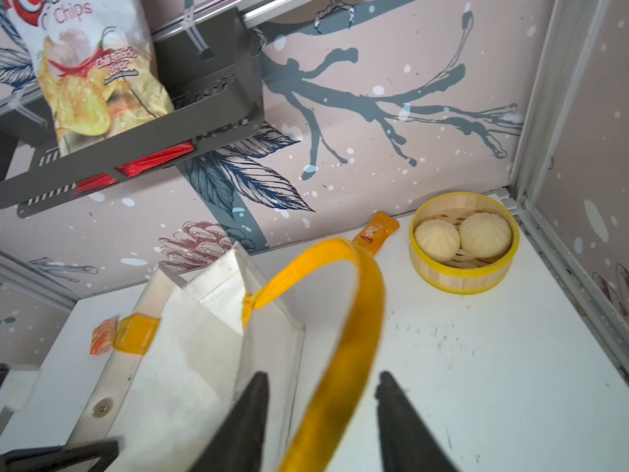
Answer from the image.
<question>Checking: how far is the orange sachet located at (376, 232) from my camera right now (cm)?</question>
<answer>about 55.8 centimetres</answer>
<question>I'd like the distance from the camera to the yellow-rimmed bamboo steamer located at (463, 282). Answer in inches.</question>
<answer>about 16.4 inches</answer>
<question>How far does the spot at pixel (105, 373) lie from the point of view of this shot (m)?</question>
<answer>about 0.287 metres</answer>
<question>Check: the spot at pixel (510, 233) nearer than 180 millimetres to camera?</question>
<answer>no</answer>
